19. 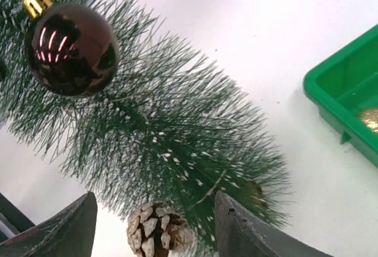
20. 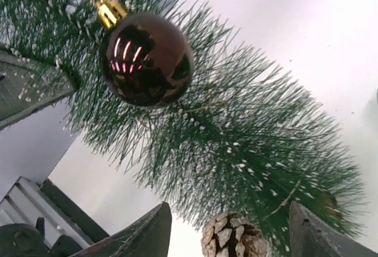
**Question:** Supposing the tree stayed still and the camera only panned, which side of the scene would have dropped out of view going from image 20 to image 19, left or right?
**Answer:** left

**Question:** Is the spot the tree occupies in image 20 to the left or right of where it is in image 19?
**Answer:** right

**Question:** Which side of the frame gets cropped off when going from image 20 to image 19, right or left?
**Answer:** left

